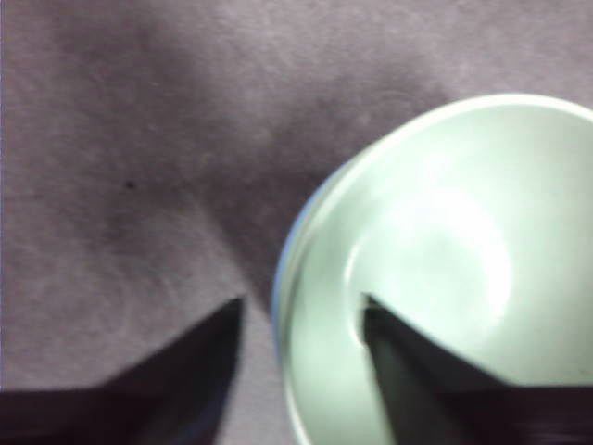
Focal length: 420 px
camera-to-spot at (267, 387) distance (centimetres): 20
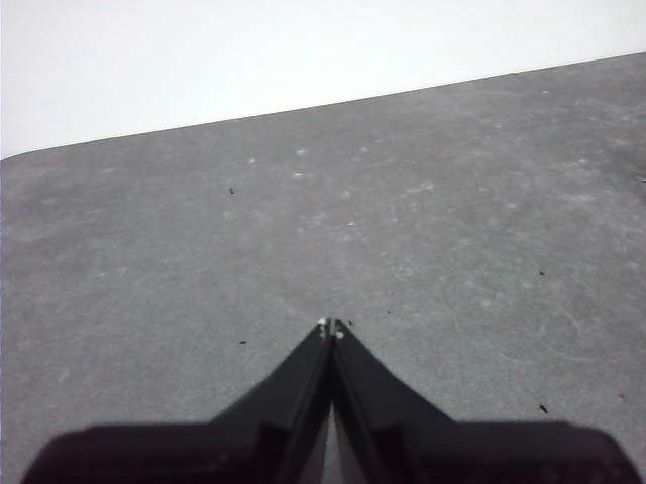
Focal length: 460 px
camera-to-spot at (522, 50) distance (centimetres): 78
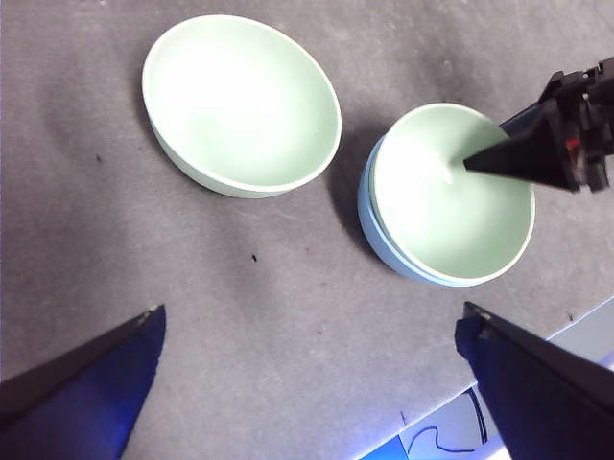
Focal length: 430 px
camera-to-spot at (25, 238) distance (centimetres): 26
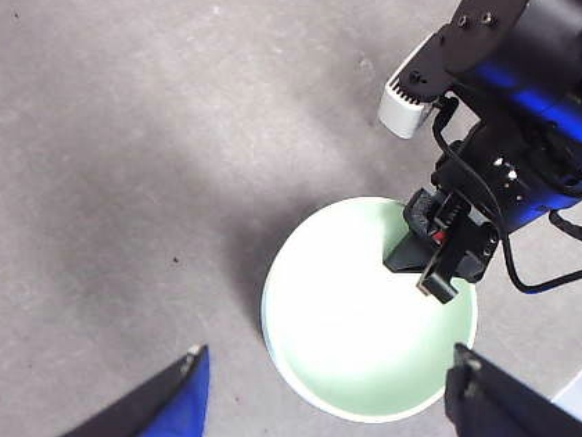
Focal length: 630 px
camera-to-spot at (481, 351) distance (centimetres): 46
